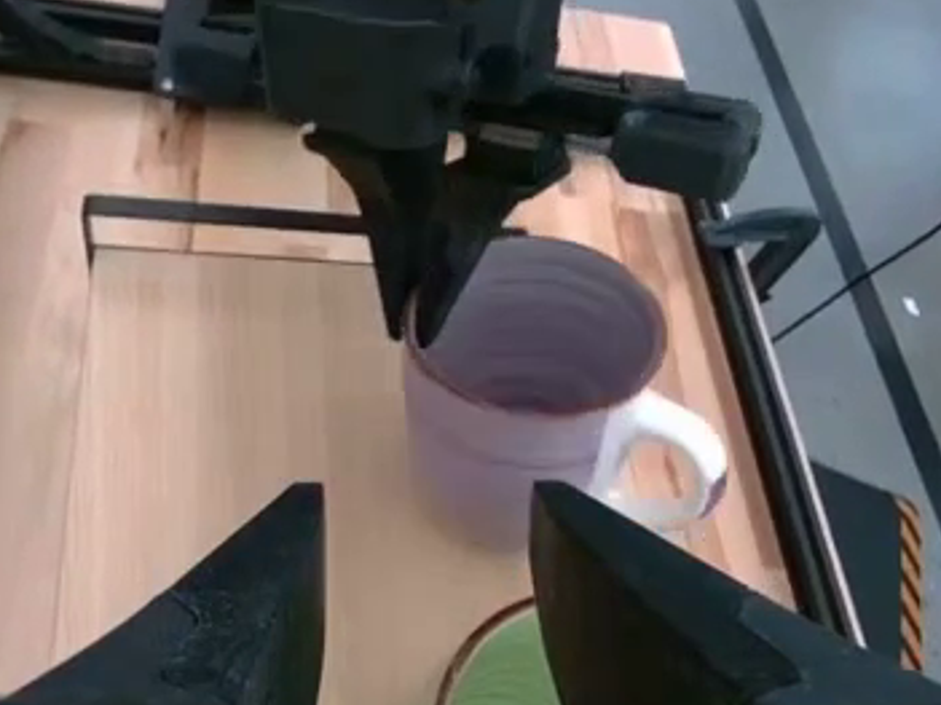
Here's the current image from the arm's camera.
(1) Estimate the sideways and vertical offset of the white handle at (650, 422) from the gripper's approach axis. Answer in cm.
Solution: 8.8 centimetres to the right, 6.4 centimetres down
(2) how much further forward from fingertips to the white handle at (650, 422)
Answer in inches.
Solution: Approximately 6.8 inches
